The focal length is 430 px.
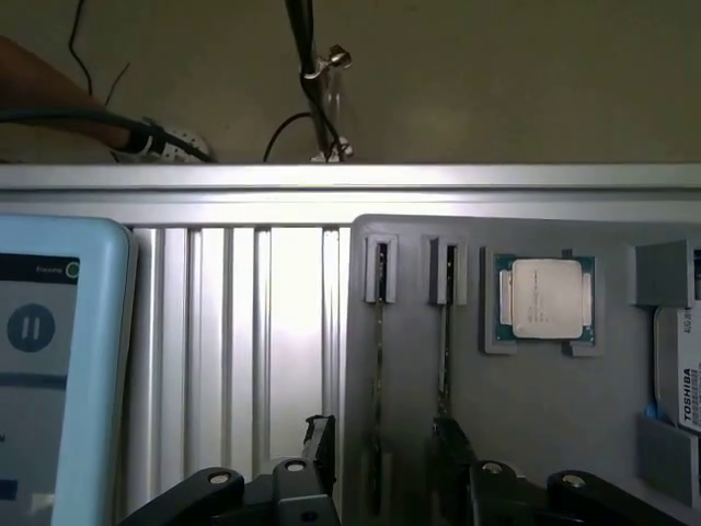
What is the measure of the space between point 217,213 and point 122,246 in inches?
2.20

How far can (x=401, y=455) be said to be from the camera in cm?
23.3

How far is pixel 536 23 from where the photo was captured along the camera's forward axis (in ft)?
3.803

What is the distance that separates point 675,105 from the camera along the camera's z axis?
1129mm

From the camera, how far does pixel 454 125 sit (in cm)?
112.5

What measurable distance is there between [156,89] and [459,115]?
81.1cm

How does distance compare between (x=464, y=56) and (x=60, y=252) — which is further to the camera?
(x=464, y=56)

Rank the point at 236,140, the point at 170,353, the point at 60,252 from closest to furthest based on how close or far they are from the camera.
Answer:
the point at 60,252 → the point at 170,353 → the point at 236,140

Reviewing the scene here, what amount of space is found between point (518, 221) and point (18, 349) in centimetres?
27.2

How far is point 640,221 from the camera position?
0.816 feet

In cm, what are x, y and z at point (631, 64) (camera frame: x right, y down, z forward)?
(75.7, -54.8, 114.4)

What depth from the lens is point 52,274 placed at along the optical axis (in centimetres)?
21.4

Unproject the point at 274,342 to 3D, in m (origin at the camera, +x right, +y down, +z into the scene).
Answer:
(-0.043, 0.043, 0.248)

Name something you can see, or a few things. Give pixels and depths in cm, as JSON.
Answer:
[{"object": "ram", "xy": [378, 363], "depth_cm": 23.6}, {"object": "ribbed aluminium counter", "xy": [231, 351], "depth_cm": 24.8}, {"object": "square processor", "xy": [544, 299], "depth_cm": 22.8}, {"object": "matte grey moulded tray", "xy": [548, 421], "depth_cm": 23.7}, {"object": "flat metal hard drive", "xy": [681, 378], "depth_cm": 21.2}, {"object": "smooth pale-blue tablet", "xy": [55, 363], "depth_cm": 21.1}]

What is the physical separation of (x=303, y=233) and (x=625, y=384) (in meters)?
0.200

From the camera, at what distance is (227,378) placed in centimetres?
24.8

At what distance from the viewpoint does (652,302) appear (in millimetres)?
227

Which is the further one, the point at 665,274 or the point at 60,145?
the point at 60,145
